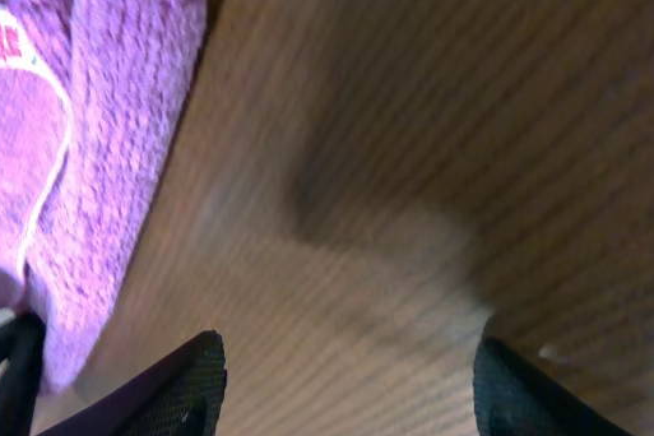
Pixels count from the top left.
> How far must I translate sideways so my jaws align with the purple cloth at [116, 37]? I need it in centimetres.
Left by 6 cm
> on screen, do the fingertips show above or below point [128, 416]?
Above
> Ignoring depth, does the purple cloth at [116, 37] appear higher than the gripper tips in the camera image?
Yes
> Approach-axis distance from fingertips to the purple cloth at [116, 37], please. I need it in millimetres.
42 mm
